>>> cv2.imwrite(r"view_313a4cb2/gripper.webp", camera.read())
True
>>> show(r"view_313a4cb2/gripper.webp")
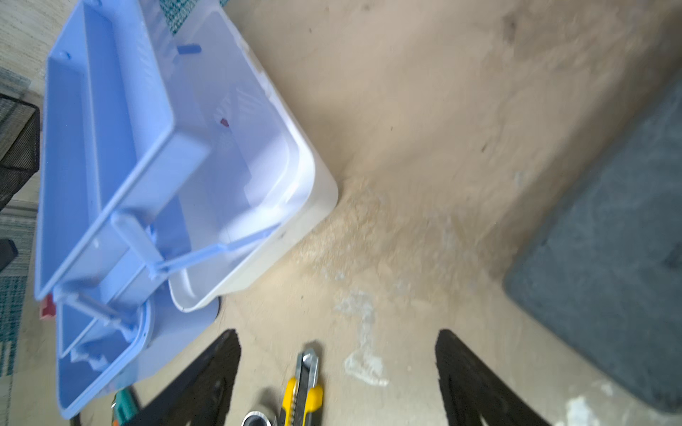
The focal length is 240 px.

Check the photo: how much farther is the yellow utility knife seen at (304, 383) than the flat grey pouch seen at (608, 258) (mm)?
Approximately 80 mm.
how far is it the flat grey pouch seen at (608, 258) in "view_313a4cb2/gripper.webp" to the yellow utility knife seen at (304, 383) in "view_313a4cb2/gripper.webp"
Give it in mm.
My estimate is 190 mm.
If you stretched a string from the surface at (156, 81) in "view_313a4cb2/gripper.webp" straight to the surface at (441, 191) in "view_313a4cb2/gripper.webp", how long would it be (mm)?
roughly 169 mm
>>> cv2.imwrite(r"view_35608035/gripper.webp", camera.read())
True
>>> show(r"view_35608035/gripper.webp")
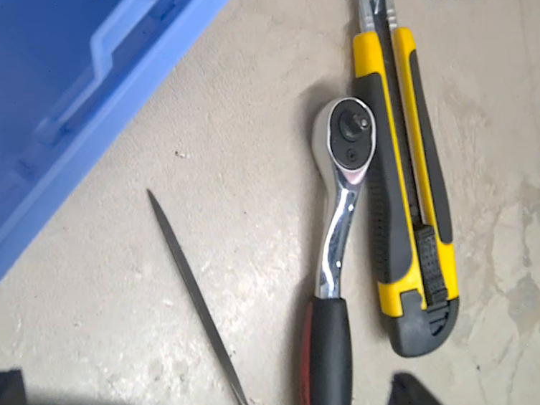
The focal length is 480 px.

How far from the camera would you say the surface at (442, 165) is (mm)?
It's about 265 mm away.
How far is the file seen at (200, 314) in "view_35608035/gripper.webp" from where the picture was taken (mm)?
Maybe 210 mm.
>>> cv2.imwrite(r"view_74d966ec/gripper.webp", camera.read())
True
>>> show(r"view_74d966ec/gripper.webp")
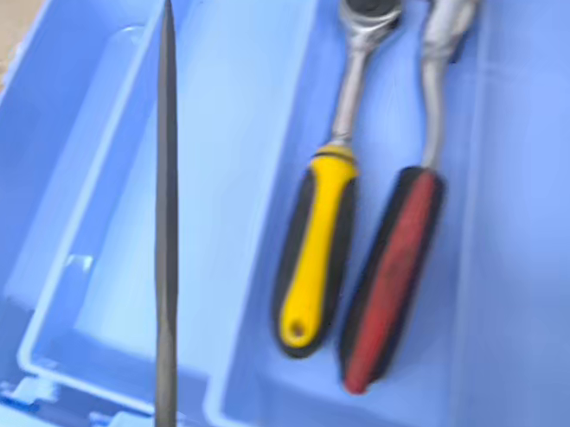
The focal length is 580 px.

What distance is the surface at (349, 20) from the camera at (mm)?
Its depth is about 227 mm.
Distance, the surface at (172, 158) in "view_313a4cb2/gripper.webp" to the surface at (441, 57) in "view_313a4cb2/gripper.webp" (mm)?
~192 mm
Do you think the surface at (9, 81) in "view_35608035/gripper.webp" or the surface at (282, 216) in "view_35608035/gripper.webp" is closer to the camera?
the surface at (9, 81) in "view_35608035/gripper.webp"
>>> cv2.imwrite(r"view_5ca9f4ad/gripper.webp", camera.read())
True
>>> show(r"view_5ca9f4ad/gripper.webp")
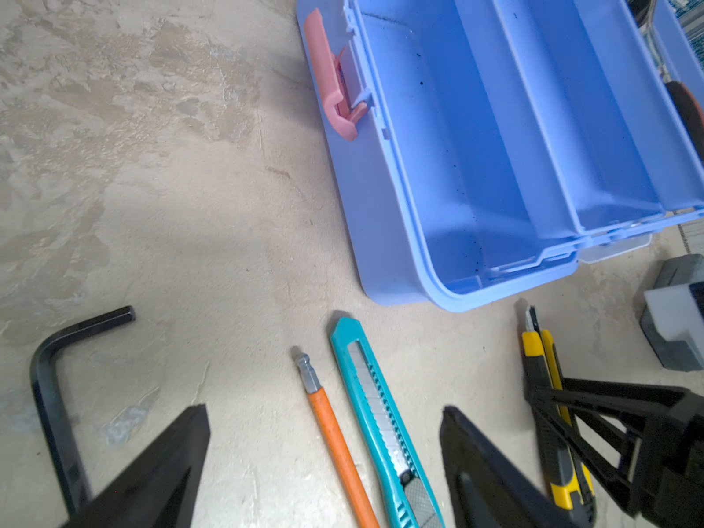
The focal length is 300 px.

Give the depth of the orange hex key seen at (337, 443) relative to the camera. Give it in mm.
About 177 mm from the camera.
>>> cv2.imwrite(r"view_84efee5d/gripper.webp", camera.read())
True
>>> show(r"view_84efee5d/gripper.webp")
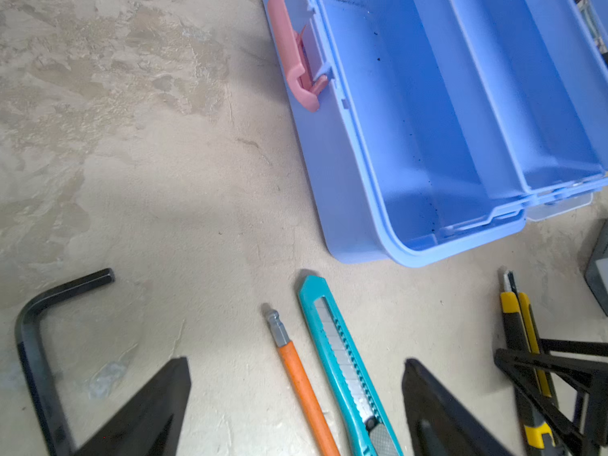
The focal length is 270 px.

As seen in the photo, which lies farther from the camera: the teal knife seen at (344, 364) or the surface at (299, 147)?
My answer is the surface at (299, 147).
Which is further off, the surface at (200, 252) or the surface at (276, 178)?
The farther one is the surface at (276, 178).
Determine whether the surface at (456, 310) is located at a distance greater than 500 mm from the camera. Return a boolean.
false
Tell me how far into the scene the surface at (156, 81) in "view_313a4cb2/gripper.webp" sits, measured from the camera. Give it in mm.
104 mm from the camera.
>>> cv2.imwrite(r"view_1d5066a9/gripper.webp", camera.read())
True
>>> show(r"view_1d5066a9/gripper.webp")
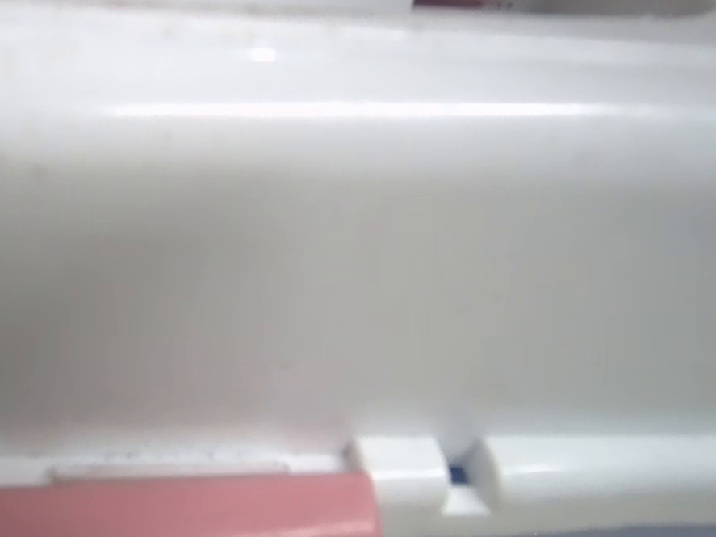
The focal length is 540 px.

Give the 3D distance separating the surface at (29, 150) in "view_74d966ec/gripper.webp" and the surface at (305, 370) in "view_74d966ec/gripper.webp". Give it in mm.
About 232 mm, straight-line.
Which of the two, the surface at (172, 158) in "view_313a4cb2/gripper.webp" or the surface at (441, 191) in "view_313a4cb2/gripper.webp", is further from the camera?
The surface at (441, 191) in "view_313a4cb2/gripper.webp" is the more distant one.
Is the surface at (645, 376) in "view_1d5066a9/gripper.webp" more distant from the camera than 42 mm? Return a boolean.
true
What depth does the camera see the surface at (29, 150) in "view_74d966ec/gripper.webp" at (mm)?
334 mm.
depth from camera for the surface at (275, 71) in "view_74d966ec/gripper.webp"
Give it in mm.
Around 284 mm.
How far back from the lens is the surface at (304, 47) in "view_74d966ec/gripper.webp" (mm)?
Around 218 mm.
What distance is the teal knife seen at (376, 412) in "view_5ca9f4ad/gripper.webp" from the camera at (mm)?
Its depth is about 196 mm.
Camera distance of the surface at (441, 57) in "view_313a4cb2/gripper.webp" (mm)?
183 mm or so.
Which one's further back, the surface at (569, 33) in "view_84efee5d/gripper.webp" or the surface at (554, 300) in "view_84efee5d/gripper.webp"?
The surface at (554, 300) in "view_84efee5d/gripper.webp", it's more distant.
